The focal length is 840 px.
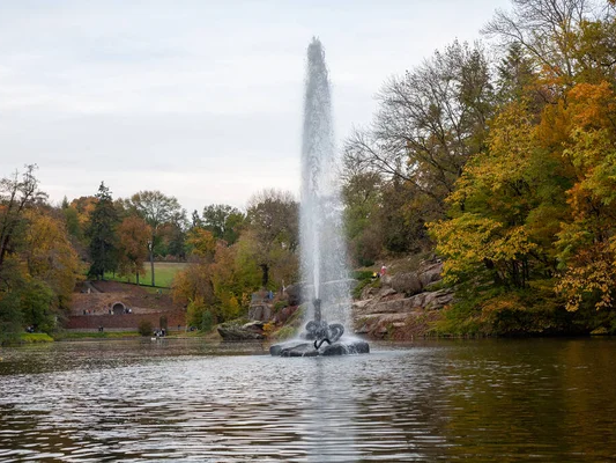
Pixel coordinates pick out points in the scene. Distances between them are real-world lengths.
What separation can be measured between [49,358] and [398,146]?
23341mm

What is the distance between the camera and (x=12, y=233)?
2411 inches

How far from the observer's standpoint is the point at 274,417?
12776mm

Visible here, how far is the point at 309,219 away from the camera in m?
34.3

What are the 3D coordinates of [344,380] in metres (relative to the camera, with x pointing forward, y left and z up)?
(18.81, -0.83, -3.31)

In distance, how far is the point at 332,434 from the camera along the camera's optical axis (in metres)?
10.8

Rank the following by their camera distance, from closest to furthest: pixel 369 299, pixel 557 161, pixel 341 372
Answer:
pixel 341 372, pixel 557 161, pixel 369 299

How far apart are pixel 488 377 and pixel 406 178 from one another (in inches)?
1272

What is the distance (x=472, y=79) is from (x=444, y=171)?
5.69m

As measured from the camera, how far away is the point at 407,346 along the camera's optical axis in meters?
35.5

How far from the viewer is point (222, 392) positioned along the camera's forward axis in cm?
1702

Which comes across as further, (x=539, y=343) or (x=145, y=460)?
(x=539, y=343)

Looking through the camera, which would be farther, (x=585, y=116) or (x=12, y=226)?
(x=12, y=226)

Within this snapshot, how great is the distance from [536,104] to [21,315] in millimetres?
41460

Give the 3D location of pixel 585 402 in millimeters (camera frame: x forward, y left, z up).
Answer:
(13221, -4358, -2678)

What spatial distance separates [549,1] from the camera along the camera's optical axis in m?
46.2

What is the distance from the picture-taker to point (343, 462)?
8.84m

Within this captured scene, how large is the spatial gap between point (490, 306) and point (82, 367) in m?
21.5

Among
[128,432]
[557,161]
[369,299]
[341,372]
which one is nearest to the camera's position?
[128,432]

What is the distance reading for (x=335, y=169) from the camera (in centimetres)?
3599

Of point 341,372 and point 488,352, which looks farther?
point 488,352

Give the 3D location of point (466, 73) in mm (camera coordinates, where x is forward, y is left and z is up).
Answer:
(49674, -9341, 9306)

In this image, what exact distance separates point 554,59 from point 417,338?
16531 millimetres
